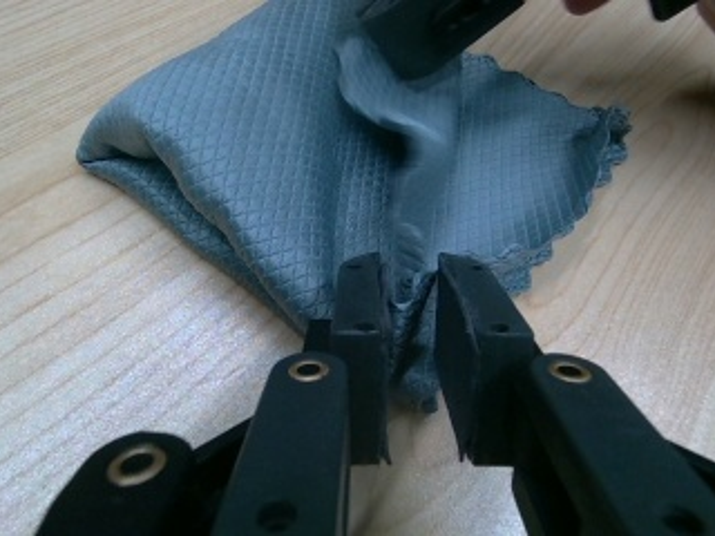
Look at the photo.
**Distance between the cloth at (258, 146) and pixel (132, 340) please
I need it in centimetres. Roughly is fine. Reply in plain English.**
5 cm

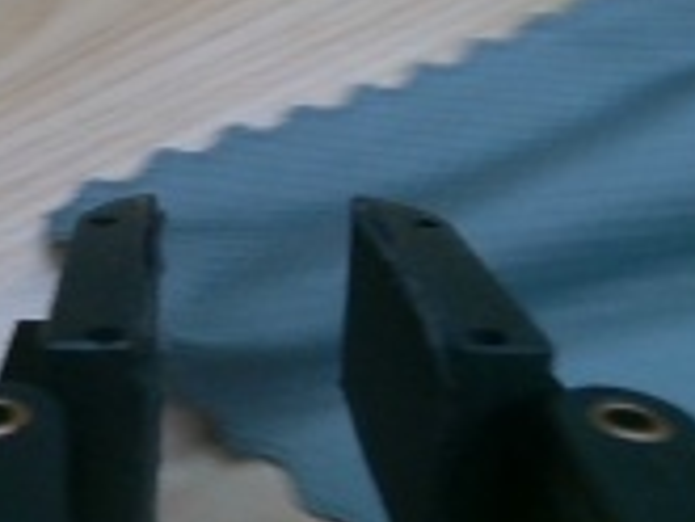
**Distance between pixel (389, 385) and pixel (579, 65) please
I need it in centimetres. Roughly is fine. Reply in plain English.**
12 cm

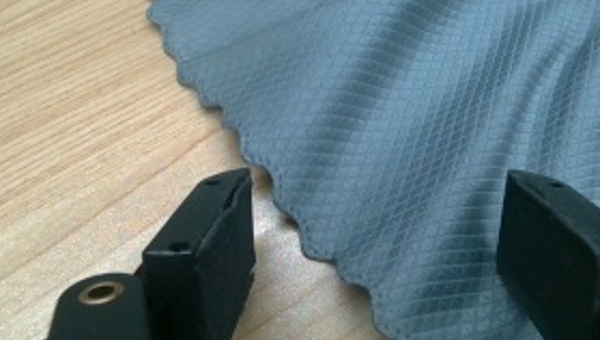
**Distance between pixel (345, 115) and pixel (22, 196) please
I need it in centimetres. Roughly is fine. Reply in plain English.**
8 cm

